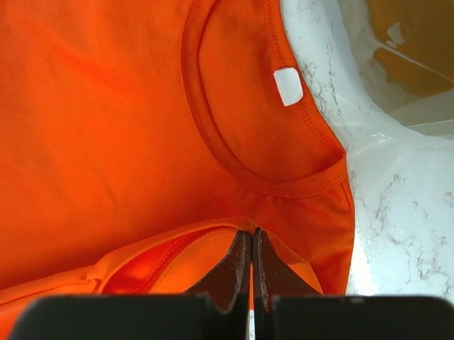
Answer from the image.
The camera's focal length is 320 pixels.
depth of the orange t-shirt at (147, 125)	25.0 cm
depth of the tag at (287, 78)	22.7 cm
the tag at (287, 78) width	1.7 cm
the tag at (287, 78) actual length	2.5 cm
